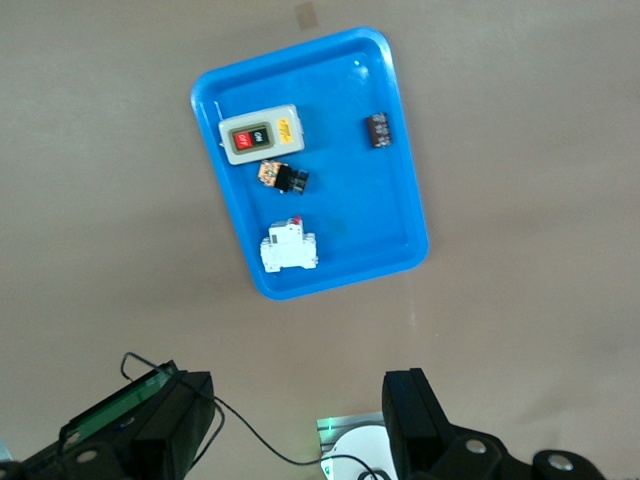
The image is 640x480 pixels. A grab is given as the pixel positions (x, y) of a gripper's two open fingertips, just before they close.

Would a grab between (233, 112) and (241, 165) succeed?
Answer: Yes

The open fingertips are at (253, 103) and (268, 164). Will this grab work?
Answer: Yes

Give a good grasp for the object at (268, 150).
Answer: [[257, 103], [271, 163]]

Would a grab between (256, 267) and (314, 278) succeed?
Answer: No

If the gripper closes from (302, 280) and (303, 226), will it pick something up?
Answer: No

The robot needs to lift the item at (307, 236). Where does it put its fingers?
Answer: [[261, 236], [321, 248]]

